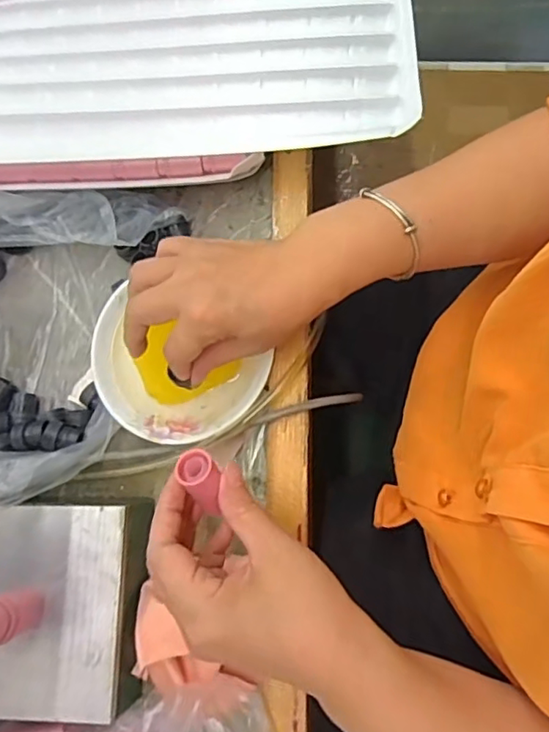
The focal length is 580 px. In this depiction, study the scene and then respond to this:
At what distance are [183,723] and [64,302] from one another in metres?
0.305

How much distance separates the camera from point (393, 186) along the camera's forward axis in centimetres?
35.8

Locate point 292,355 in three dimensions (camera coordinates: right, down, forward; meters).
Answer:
(0.014, -0.011, 0.426)

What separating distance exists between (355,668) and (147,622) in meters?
0.153

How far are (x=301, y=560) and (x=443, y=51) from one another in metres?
0.901

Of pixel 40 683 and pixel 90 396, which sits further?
pixel 90 396

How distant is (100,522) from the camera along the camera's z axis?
1.305 ft

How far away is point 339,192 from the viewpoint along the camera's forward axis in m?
0.829

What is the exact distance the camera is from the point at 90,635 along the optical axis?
0.394 metres

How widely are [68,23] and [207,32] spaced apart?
0.386 feet

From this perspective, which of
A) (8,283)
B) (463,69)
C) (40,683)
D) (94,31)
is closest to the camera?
(40,683)

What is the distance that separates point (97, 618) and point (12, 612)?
0.051m

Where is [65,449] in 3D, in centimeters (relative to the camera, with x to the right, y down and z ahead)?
(-14.4, 5.4, 42.1)

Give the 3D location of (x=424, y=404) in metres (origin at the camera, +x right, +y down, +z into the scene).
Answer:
(0.117, 0.026, 0.458)

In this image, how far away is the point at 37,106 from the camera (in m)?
0.428

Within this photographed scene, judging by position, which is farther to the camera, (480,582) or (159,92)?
(159,92)

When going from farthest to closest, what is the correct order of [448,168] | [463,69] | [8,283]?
[463,69] > [8,283] > [448,168]

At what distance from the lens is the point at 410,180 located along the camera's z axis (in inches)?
13.98

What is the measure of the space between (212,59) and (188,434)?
28.6 centimetres

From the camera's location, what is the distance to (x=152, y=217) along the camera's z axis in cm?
43.6

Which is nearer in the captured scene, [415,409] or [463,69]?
[415,409]

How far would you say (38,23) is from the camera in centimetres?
44.9

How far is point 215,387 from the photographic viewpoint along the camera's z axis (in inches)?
17.09
